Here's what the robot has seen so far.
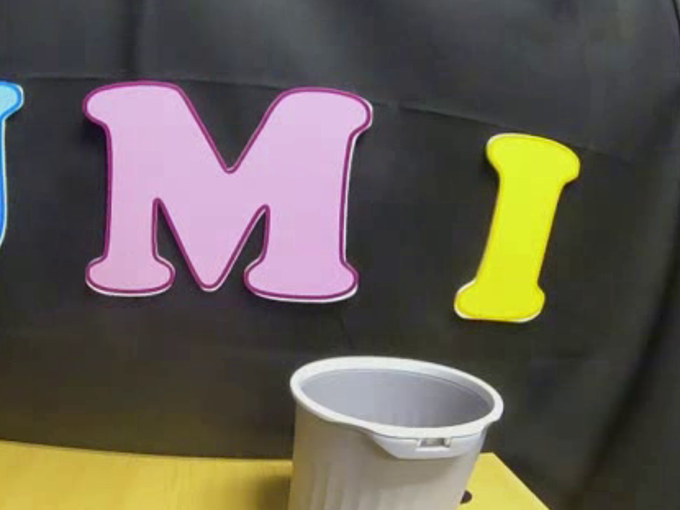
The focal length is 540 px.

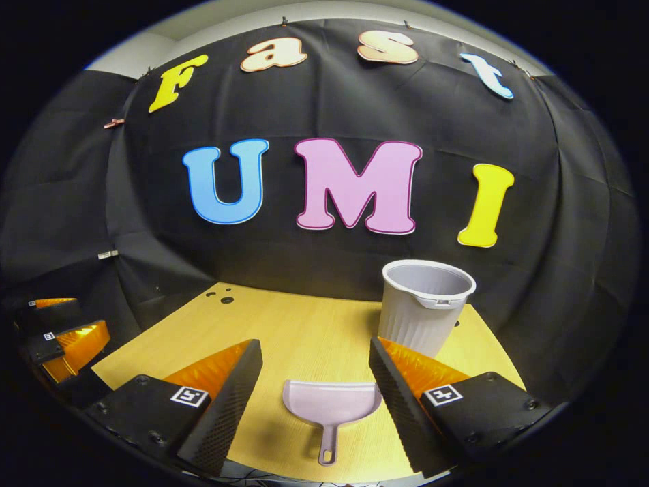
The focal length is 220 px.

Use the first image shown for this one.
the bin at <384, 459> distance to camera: 42.3 cm
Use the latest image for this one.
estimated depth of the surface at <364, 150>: 53.0 cm
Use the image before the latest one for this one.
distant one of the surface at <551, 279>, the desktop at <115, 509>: The surface at <551, 279>
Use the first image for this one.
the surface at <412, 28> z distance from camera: 63.1 cm
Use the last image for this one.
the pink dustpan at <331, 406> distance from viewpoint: 31.2 cm
